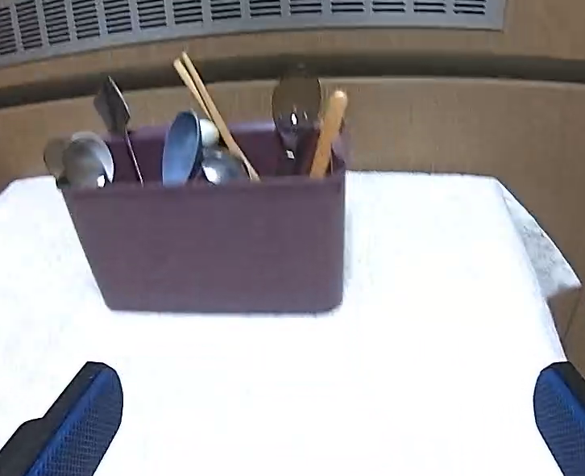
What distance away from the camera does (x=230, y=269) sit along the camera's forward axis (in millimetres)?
320

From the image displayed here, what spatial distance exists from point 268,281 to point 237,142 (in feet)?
0.34

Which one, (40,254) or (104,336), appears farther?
(40,254)

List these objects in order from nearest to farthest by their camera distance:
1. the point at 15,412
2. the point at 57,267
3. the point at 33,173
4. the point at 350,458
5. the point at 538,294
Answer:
the point at 350,458, the point at 15,412, the point at 538,294, the point at 57,267, the point at 33,173

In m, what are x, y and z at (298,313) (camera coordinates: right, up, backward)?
(0.004, -0.052, -0.339)

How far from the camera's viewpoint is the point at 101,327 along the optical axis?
1.118 ft

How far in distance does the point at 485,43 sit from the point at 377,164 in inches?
6.52

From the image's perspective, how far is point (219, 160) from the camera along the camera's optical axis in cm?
32.8

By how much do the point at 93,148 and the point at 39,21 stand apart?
0.846 feet

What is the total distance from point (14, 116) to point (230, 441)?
18.61 inches

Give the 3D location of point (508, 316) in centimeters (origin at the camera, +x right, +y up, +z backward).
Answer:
(14.8, -5.5, -31.6)

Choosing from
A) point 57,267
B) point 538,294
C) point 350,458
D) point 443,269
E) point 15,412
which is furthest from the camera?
point 57,267

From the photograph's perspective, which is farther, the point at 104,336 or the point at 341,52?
the point at 341,52

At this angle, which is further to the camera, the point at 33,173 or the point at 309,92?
the point at 33,173

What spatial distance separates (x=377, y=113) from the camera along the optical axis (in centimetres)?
47.2

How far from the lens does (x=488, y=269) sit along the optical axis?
0.36 meters

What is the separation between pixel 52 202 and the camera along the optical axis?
0.50 meters

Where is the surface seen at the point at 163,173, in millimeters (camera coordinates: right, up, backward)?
(-91, 45, -339)

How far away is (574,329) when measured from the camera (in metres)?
0.60

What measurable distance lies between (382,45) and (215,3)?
16.3 cm

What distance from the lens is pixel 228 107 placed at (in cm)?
49.0

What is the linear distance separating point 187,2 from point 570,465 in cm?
46.7

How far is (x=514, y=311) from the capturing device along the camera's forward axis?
1.050 feet
